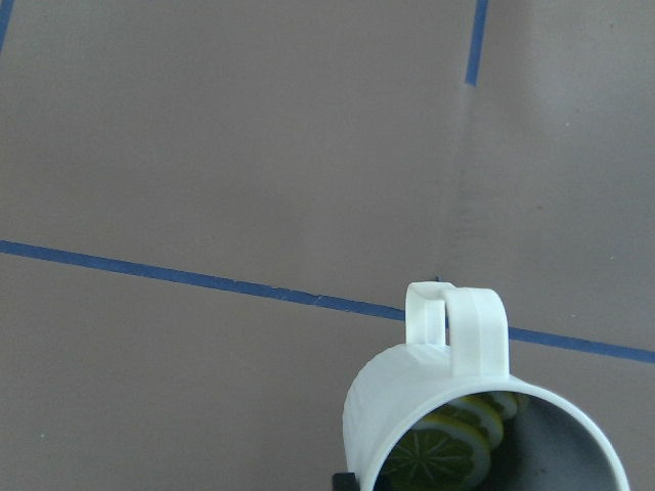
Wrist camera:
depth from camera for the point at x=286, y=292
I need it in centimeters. About 39.4 cm
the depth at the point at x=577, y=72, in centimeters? About 42.0 cm
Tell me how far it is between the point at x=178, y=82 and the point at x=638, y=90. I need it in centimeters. About 40.3 cm
